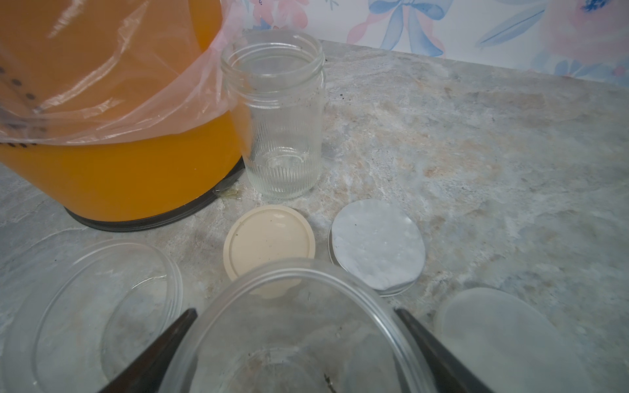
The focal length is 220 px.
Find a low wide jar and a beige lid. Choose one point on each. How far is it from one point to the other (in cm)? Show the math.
Low wide jar: at (92, 307), depth ≈ 18.2 cm
Beige lid: at (269, 241), depth ≈ 19.8 cm
Difference across the image ≈ 15.2 cm
Depth difference = 19.8 − 18.2 = 1.6 cm
Straight-line distance = √(difference across the image² + depth difference²) = √(15.2² + 1.6²) = 15.3 cm
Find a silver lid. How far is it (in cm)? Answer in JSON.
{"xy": [377, 244], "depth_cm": 19.7}
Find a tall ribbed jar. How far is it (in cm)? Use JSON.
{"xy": [284, 136], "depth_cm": 17.2}
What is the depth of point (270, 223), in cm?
20.6
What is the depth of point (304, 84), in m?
0.152
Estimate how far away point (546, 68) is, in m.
0.387
